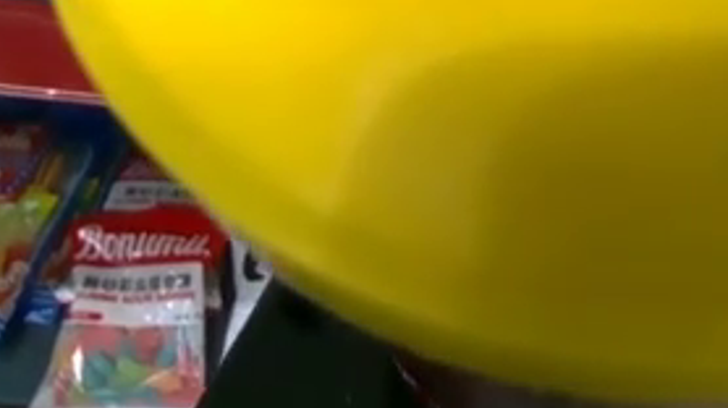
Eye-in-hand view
The surface at 116,278 is how far from the camera?
(1) 41.4 cm
(2) 73.6 cm
Answer:
(2) 73.6 cm
The surface at 64,205 is how far from the camera?
(1) 78.8 cm
(2) 55.4 cm
Answer:
(1) 78.8 cm
Please tell me the depth of the surface at 64,137 as seen from the camera.
(1) 126.8 cm
(2) 82.7 cm
Answer:
(2) 82.7 cm
How far is the surface at 66,343 away from the surface at 64,137?
(1) 9.3 cm
(2) 19.7 cm
(3) 88.2 cm
(4) 41.6 cm
Answer:
(2) 19.7 cm
Where along the depth axis is the surface at 74,370, counting from the camera?
(1) 72.0 cm
(2) 333.6 cm
(3) 155.0 cm
(4) 718.4 cm
Answer:
(1) 72.0 cm
100 cm: is the surface at 66,343 farther than that from the camera?
(1) Yes
(2) No
Answer:
(2) No
